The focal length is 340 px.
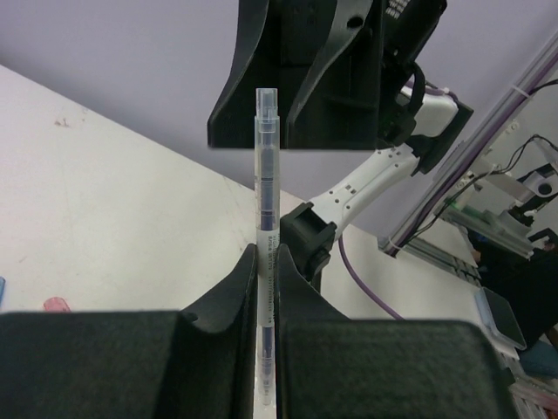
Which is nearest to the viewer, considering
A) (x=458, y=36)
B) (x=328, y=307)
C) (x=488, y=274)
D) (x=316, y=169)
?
(x=328, y=307)

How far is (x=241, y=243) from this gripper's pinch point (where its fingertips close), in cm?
46.9

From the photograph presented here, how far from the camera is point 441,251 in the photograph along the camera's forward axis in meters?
0.952

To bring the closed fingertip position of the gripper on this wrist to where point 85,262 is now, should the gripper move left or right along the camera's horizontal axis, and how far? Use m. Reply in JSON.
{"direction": "left", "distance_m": 0.254}

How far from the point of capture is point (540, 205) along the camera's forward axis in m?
1.187

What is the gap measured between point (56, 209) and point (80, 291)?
0.150 m

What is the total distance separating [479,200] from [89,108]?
1.343m

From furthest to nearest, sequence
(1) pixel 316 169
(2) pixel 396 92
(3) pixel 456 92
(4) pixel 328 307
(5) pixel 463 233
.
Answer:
1. (5) pixel 463 233
2. (1) pixel 316 169
3. (3) pixel 456 92
4. (2) pixel 396 92
5. (4) pixel 328 307

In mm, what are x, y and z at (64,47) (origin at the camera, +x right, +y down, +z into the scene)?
(-466, -347, 711)

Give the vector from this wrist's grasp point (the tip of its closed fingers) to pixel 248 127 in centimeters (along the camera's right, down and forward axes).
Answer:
(-1.0, -6.7, 2.3)

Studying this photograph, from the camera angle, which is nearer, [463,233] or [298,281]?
[298,281]

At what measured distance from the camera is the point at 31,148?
0.559m

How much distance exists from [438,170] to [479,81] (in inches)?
7.11

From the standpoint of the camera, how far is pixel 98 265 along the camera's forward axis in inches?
17.69

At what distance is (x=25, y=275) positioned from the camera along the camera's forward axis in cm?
39.6

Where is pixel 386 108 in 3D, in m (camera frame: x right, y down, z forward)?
(0.093, -0.094, 0.308)

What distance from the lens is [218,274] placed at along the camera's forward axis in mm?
530

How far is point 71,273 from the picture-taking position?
423mm

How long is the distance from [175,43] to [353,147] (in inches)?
24.90

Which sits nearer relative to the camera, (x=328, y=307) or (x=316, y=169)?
(x=328, y=307)

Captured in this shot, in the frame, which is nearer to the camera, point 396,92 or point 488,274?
point 396,92

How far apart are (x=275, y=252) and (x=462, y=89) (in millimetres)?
650

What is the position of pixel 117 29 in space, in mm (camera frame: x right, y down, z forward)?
(-338, -369, 679)

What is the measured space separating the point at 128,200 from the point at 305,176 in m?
0.380

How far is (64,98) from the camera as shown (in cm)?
71.5

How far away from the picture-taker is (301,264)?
0.463m

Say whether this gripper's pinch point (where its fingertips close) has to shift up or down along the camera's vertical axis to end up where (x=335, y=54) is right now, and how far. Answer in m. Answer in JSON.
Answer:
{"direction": "up", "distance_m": 0.097}
